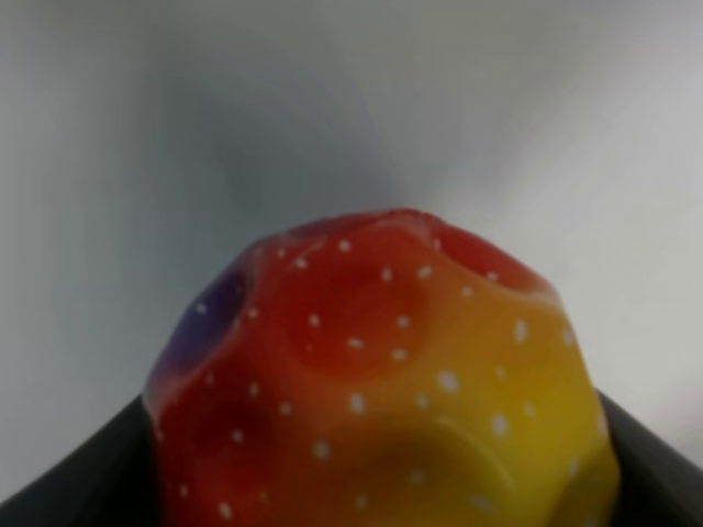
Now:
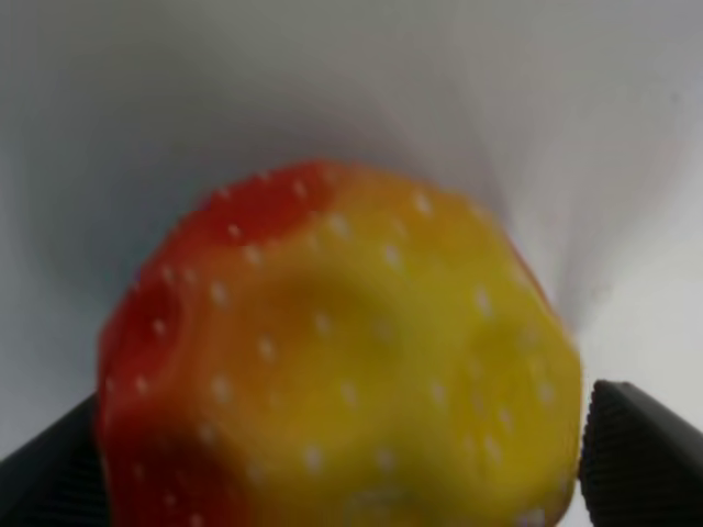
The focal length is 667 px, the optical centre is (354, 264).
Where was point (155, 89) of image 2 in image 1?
[223, 125]
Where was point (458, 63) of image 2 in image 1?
[437, 103]
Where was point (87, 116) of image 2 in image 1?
[175, 146]
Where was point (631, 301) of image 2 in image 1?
[579, 280]
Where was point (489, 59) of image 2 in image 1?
[459, 100]
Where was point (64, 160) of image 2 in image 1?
[158, 177]
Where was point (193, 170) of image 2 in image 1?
[248, 183]
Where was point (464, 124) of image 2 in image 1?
[443, 146]
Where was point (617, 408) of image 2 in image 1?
on the gripper
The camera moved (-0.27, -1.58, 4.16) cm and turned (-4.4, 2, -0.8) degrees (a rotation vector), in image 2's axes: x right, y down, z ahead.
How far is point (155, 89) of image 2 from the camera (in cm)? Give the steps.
Same point in image 1: (223, 125)
Lens distortion: small
Without the rotation = (223, 125) rotated by (4.4, -2, 0.8) degrees = (198, 67)
Shift in x = 198 - 155 = 43 px
Pixels from centre = 198 - 354 = -156 px
Depth = (focal length × move right - pixels from centre × move ahead) / shift = (667 × (-0.27) - (-156) × 4.16) / 43 = (-180.09 - (-648.96)) / 43 = 468.87 / 43 = 10.9 cm
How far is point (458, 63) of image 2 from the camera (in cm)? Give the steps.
Same point in image 1: (437, 103)
Lens distortion: small
Without the rotation = (437, 103) rotated by (4.4, -2, 0.8) degrees = (418, 49)
Shift in x = 418 - 458 = -40 px
Pixels from centre = 418 - 354 = 64 px
Depth = (focal length × move right - pixels from centre × move ahead) / shift = (667 × (-0.27) - 64 × 4.16) / (-40) = (-180.09 - 266.24) / (-40) = -446.33 / (-40) = 11.2 cm
